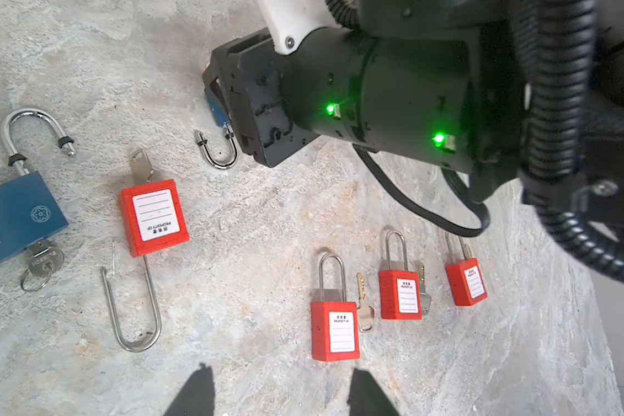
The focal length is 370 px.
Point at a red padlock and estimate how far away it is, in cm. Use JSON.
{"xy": [333, 328], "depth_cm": 32.0}
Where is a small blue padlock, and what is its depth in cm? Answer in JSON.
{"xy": [13, 216], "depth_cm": 22.6}
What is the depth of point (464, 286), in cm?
43.2
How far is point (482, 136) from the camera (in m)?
0.138
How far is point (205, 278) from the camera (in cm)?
29.4
